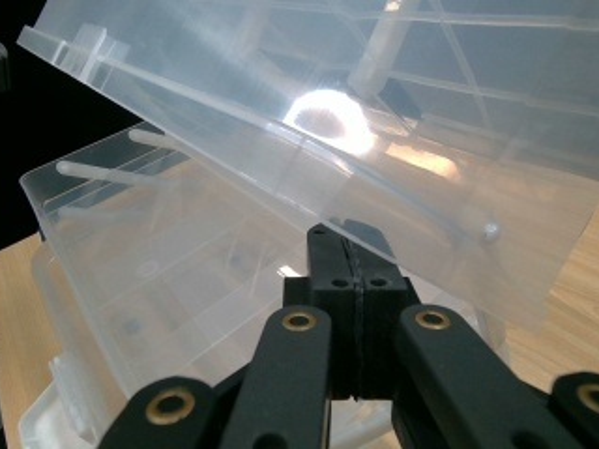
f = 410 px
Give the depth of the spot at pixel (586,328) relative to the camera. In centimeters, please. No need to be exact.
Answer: About 31 cm from the camera.
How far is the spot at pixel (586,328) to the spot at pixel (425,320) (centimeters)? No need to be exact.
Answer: Around 32 cm.
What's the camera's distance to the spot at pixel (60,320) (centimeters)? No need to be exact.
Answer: Roughly 28 cm.
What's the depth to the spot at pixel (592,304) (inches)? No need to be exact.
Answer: I'd estimate 13 in.
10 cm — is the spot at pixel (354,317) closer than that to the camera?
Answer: Yes
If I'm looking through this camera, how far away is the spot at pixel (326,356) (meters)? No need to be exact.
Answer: Maybe 0.06 m.
